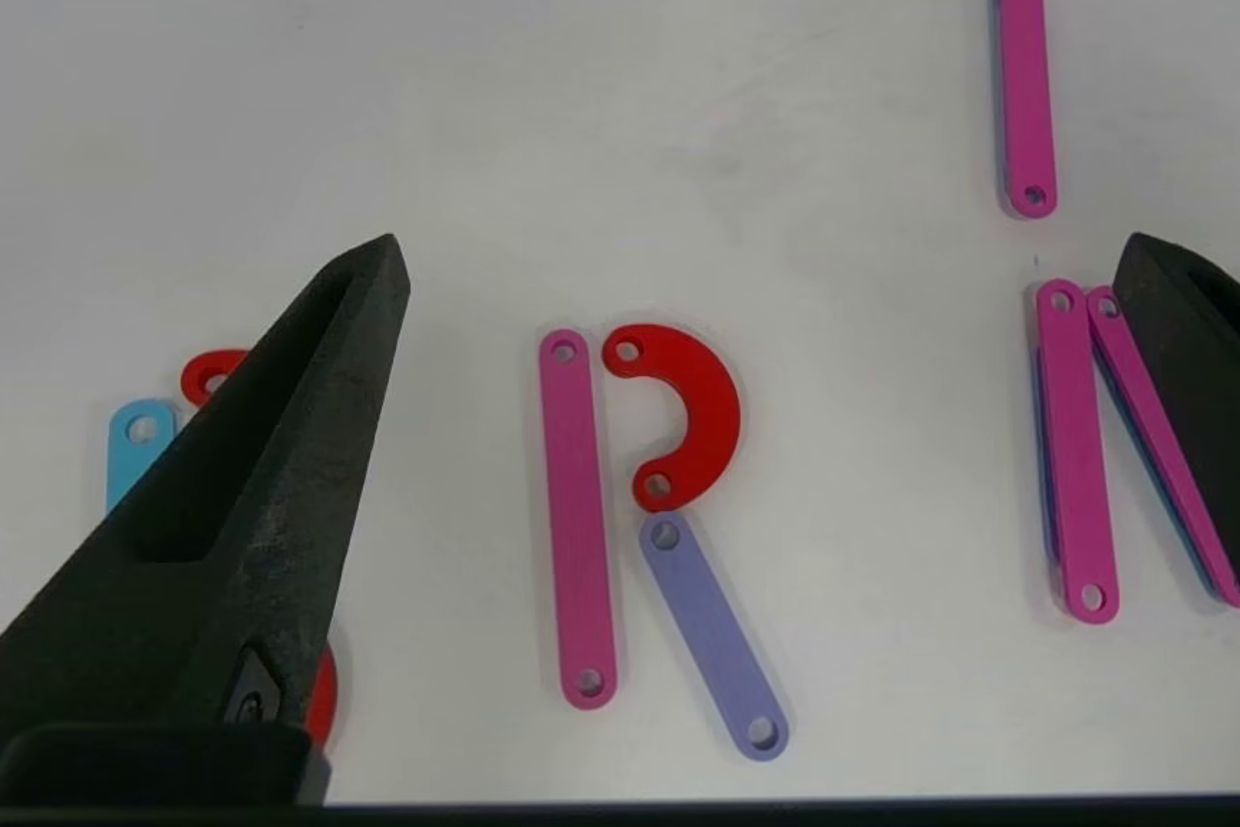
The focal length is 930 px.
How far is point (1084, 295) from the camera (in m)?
0.372
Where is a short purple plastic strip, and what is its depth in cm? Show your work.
Pixel: (670, 549)
Endpoints: (653, 515), (773, 757)
Size in the image = sqrt((773 - 653)^2 + (757 - 515)^2) = 270 px
Physical size: about 8.8 cm
Depth = focal length * physical size / size in the image = 930 * 8.8 / 270 = 30.3 cm
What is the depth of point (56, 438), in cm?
31.2
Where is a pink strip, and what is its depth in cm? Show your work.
Pixel: (569, 422)
Endpoints: (562, 331), (591, 708)
Size in the image = sqrt((591 - 562)^2 + (708 - 331)^2) = 378 px
Physical size: about 12.9 cm
Depth = focal length * physical size / size in the image = 930 * 12.9 / 378 = 31.7 cm
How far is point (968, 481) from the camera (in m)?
0.347
